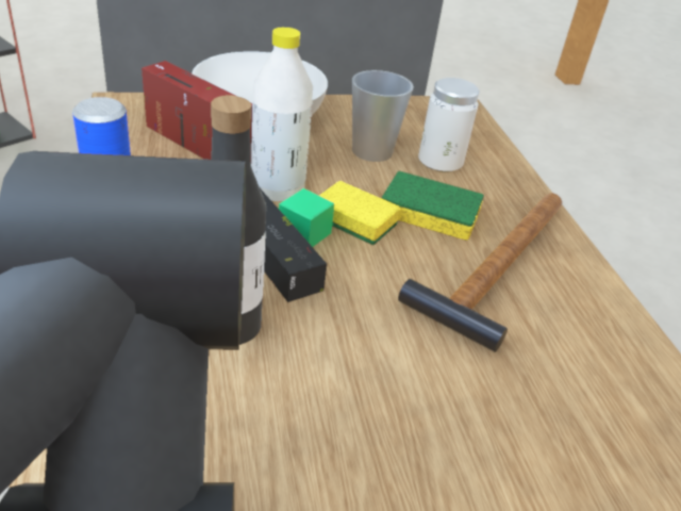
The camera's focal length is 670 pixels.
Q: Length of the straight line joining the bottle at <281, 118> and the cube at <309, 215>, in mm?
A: 119
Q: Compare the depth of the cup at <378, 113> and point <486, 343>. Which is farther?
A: cup at <378, 113>
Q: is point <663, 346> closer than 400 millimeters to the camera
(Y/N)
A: N.
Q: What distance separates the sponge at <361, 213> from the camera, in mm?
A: 774
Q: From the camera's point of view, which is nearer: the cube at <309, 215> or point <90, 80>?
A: cube at <309, 215>
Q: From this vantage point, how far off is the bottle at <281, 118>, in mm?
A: 755
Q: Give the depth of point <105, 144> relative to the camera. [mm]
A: 685
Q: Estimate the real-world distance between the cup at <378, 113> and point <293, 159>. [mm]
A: 149
